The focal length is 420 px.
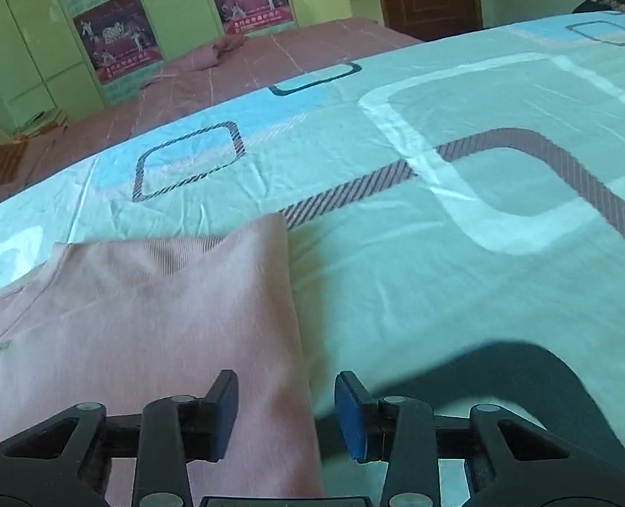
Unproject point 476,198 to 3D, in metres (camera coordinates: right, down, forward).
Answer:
(0.099, -0.034, 0.242)

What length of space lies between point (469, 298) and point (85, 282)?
0.777ft

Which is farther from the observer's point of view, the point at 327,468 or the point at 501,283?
the point at 501,283

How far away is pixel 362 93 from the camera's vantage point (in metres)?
0.384

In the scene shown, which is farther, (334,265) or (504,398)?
(334,265)

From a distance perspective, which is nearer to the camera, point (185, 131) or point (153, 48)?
point (185, 131)

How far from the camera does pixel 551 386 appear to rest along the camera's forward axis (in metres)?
0.150

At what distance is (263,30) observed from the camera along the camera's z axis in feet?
6.859

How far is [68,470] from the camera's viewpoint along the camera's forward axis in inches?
2.21

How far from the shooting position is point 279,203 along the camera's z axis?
0.923 feet

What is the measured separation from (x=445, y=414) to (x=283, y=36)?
1.723 meters

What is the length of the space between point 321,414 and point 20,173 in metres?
1.710

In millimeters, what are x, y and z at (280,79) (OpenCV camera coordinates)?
(-88, -511, 1169)

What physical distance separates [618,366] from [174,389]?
20.2 cm

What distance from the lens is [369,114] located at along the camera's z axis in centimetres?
34.8

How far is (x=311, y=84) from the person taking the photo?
0.433m

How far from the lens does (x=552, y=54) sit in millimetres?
381

